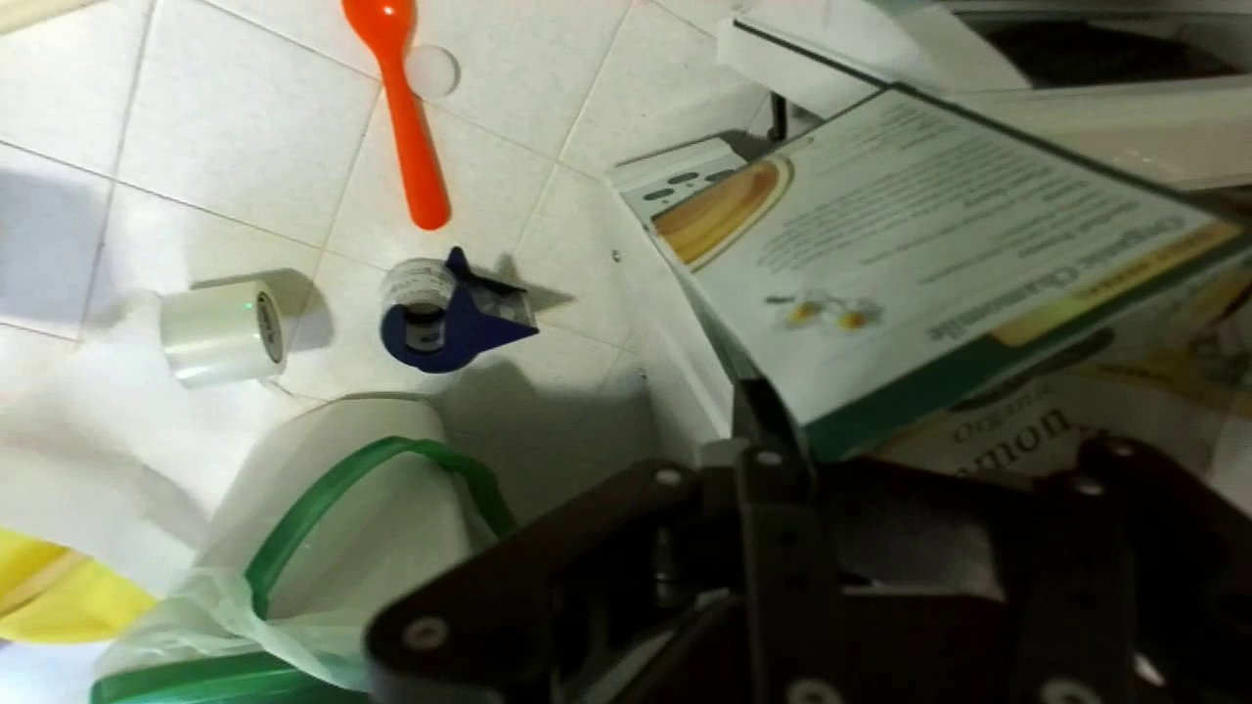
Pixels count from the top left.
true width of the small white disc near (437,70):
29 mm.
